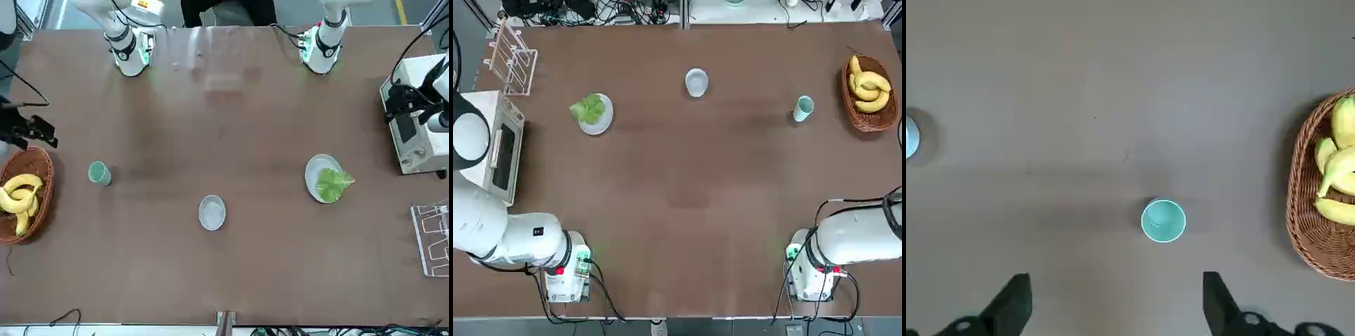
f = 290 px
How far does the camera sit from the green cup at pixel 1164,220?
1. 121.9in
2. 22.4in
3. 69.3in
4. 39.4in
2. 22.4in

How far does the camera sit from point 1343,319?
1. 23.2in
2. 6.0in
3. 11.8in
1. 23.2in

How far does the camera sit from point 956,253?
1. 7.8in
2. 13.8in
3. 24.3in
3. 24.3in

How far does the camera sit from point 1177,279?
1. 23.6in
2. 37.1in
1. 23.6in

